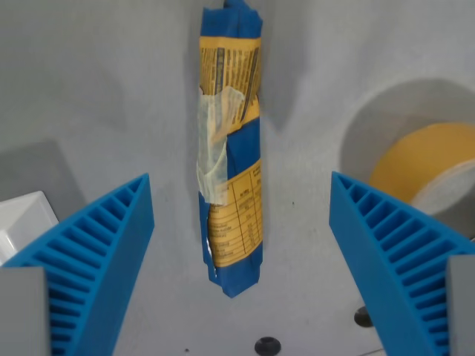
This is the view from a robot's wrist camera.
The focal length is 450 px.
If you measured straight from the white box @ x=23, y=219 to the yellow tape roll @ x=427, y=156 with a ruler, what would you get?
21.0 cm
